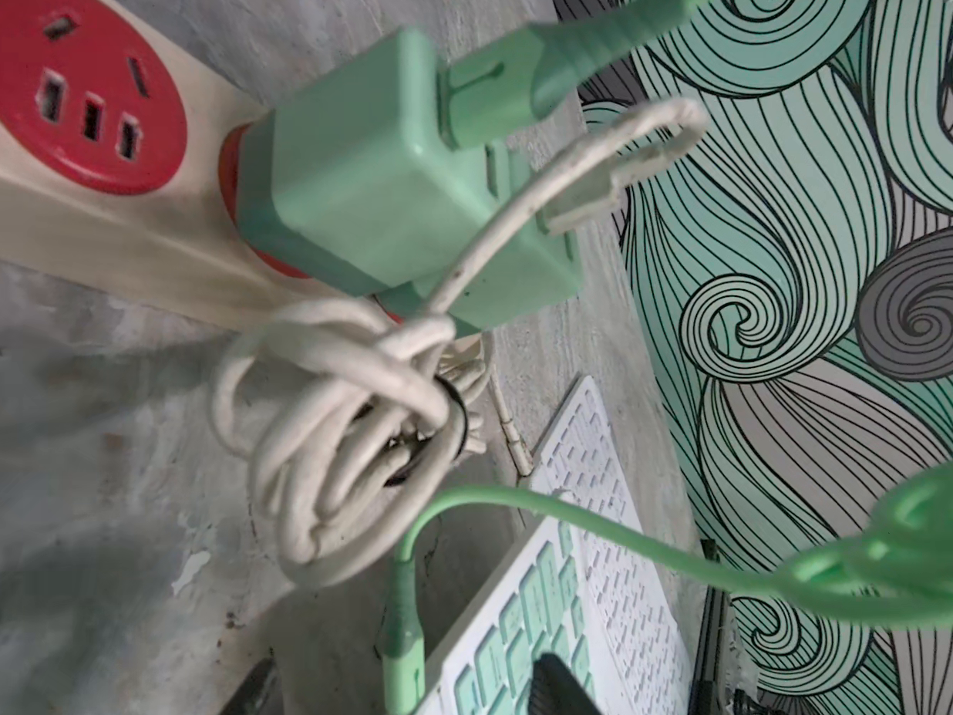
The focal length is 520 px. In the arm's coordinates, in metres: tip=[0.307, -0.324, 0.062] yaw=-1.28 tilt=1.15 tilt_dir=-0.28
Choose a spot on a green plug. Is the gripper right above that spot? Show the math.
Green plug: at (403, 664)
Spot straight below the gripper: (241, 657)
Offset right in the image ≈ 0.014 m
Offset up in the image ≈ 0.000 m
Image right, in the arm's axes = (cos(yaw), sin(yaw)) = (cos(-1.28), sin(-1.28)) = (0.287, -0.958)
Image up, in the arm's axes = (-sin(yaw), cos(yaw)) = (0.958, 0.287)
Move = offset right * image right + offset up * image up = 0.014 * (0.287, -0.958) + 0.000 * (0.958, 0.287) = (0.004, -0.013) m
Goal = tip + move = (0.307, -0.324) + (0.004, -0.013) = (0.311, -0.337) m
Distance to move = sqrt(0.004^2 + (-0.013)^2) = 0.014 m
Lined up (within 0.02 m)? 0.014 < 0.02, so yes
